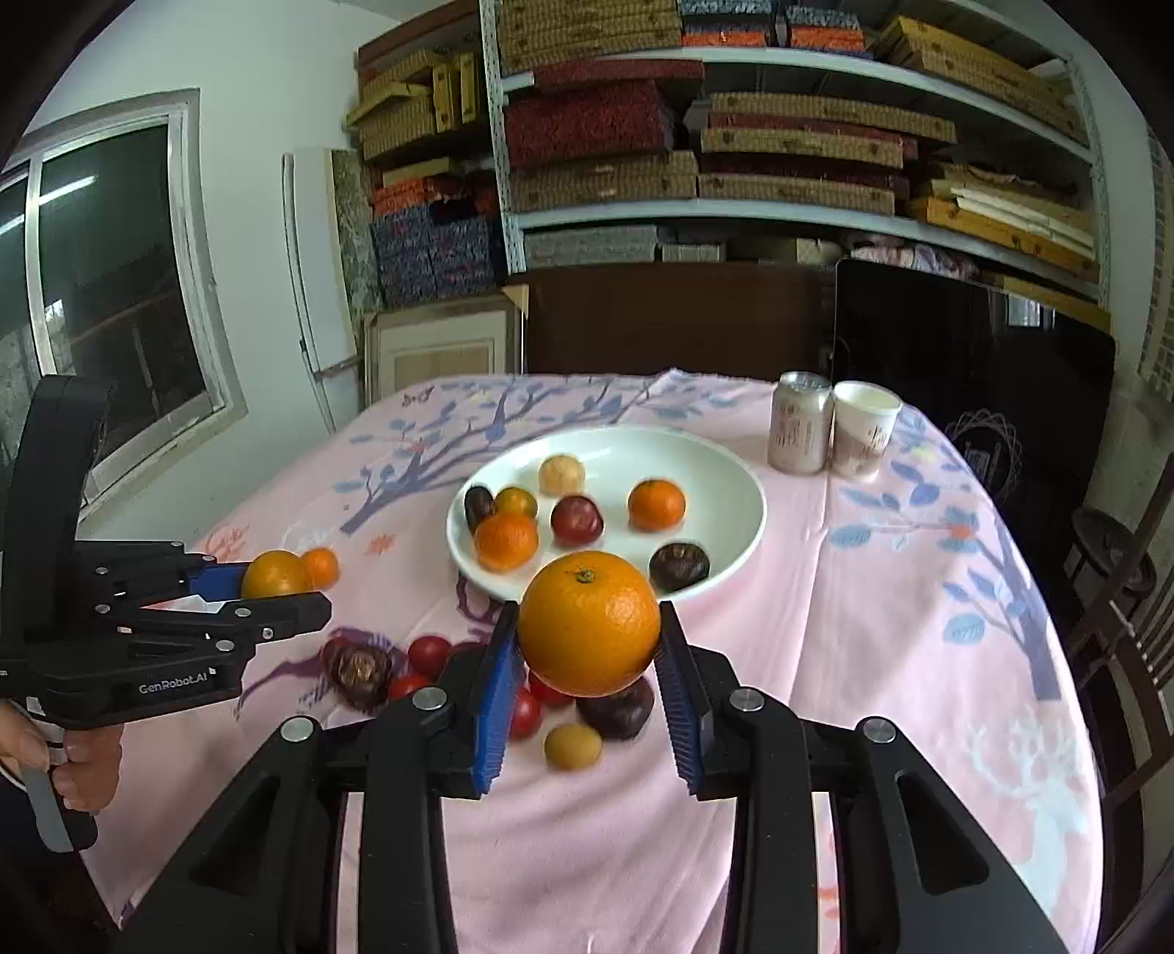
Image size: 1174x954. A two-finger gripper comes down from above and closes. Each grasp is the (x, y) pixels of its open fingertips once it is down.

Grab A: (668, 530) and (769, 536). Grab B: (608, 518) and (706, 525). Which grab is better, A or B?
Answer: B

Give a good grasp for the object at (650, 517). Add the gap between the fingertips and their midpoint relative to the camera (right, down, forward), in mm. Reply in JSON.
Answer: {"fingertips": [[618, 525], [694, 511]], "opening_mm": 65, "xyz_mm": [55, 14, 365]}

